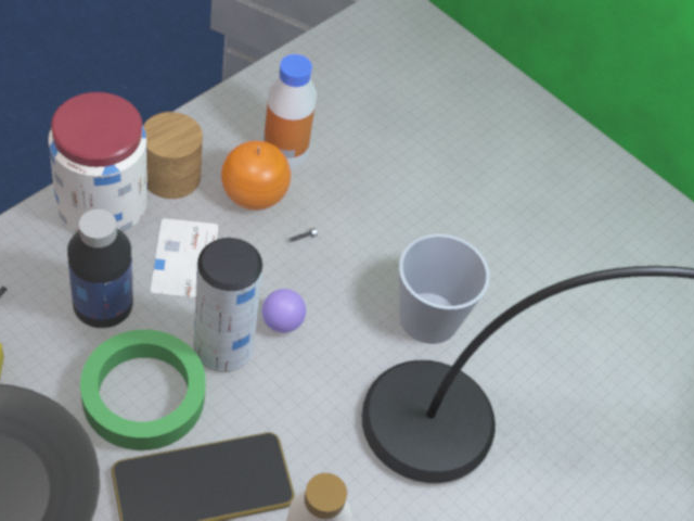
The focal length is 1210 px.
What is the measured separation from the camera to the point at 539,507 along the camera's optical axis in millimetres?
1026

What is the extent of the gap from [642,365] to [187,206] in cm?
45.5

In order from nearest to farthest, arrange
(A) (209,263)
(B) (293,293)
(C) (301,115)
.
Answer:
1. (A) (209,263)
2. (B) (293,293)
3. (C) (301,115)

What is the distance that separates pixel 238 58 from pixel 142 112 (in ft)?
0.726

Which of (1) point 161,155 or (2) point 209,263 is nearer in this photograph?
(2) point 209,263

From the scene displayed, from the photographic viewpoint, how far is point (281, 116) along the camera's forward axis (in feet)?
3.780

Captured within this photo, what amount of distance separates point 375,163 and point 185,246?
220mm

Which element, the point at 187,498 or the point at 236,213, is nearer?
the point at 187,498

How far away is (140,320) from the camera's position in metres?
1.085

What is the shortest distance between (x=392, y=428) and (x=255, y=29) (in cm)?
134.0

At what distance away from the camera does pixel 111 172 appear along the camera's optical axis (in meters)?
1.057

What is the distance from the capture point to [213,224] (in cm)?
115.7

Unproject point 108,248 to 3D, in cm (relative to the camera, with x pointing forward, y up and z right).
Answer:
(100.3, 1.0, -19.8)

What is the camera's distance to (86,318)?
1066mm

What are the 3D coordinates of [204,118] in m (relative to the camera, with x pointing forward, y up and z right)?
(1.235, 0.145, -0.146)

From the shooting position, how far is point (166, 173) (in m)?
1.138

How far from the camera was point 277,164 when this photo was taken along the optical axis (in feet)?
3.729
